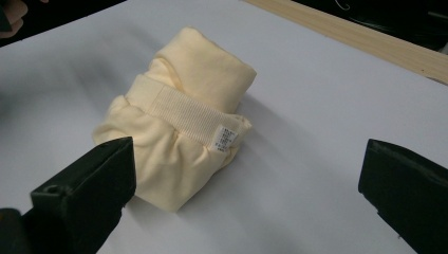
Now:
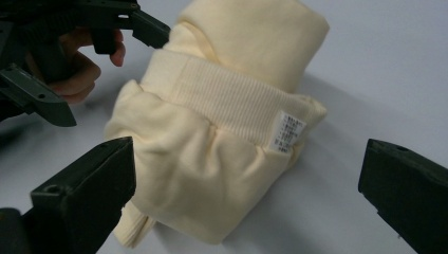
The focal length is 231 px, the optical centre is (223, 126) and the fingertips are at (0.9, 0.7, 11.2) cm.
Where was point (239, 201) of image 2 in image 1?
[190, 181]
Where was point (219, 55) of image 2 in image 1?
[183, 85]
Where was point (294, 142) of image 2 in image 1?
[229, 145]
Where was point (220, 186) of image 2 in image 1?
[178, 170]
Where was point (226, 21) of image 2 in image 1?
[189, 65]
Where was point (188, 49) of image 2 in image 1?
[163, 78]
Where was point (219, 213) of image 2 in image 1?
[176, 189]
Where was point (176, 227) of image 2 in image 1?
[146, 197]
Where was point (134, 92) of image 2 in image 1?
[123, 105]
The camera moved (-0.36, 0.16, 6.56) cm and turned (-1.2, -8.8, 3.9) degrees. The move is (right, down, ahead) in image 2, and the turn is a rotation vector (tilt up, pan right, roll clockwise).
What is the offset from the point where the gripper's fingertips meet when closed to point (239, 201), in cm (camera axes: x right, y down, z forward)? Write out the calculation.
In image 1: (190, 181)
Lens distortion: small
Without the rotation = (190, 181) rotated by (1.2, 8.8, -3.9) degrees = (229, 176)
Shift in y = 176 − 201 = -25 px
Pixels from centre = 176 − 126 = 50 px
Depth = (focal length × move down − pixels from centre × move ahead) / shift = (231 × 0.16 − 50 × 6.56) / (-25) = (36.96 − 328) / (-25) = -291.04 / (-25) = 11.6 cm
Right of the camera = (x − centre x) × depth / focal length = (239 − 223) × 11.6 / 231 = 0.8 cm
Down from the camera = (y − centre y) × depth / focal length = (201 − 126) × 11.6 / 231 = 3.8 cm
Offset = (right, down, depth) − fingertips = (0.8, 3.8, 11.6) − (0.9, 0.7, 11.2) = (-0.1, 3.1, 0.4) cm
Between the fingers? no
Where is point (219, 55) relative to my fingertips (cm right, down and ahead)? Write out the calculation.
In image 1: (183, 85)
Lens distortion: small
Without the rotation = (183, 85) rotated by (1.2, 8.8, -3.9) degrees = (216, 82)
Shift in y = 82 − 55 = 27 px
Pixels from centre = 82 − 126 = -44 px
Depth = (focal length × move down − pixels from centre × move ahead) / shift = (231 × 0.16 − (-44) × 6.56) / 27 = (36.96 − (-288.64)) / 27 = 325.6 / 27 = 12.1 cm
Right of the camera = (x − centre x) × depth / focal length = (219 − 223) × 12.1 / 231 = -0.2 cm
Down from the camera = (y − centre y) × depth / focal length = (55 − 126) × 12.1 / 231 = -3.7 cm
Offset = (right, down, depth) − fingertips = (-0.2, -3.7, 12.1) − (0.9, 0.7, 11.2) = (-1.1, -4.4, 0.9) cm
Between the fingers? no
